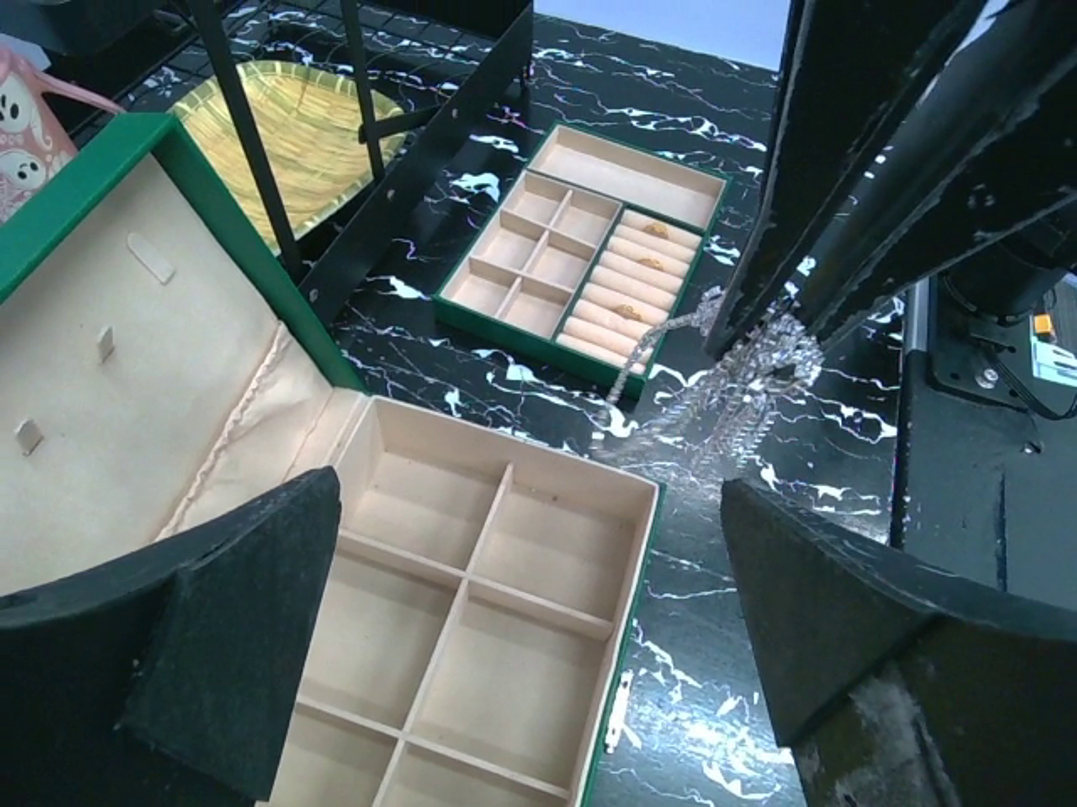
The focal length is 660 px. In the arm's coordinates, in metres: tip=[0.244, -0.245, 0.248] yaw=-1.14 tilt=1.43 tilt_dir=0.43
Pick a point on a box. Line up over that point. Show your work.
Box: pixel (589, 253)
Going straight down, the gripper lands at: (518, 681)
Error right in the image ≈ 0.045 m
Error up in the image ≈ 0.296 m
Image right, in the arm's axes = (cos(yaw), sin(yaw)) = (cos(-1.14), sin(-1.14)) = (0.418, -0.909)
Image up, in the arm's axes = (-sin(yaw), cos(yaw)) = (0.909, 0.418)
Move = error right · image right + error up · image up = 0.045 · (0.418, -0.909) + 0.296 · (0.909, 0.418) = (0.288, 0.083) m
Goal = tip + move = (0.244, -0.245) + (0.288, 0.083) = (0.532, -0.162) m
Distance to move = √(0.288² + 0.083²) = 0.300 m
Lined up to begin with (within 0.02 m)? 0.300 ≥ 0.02, so no
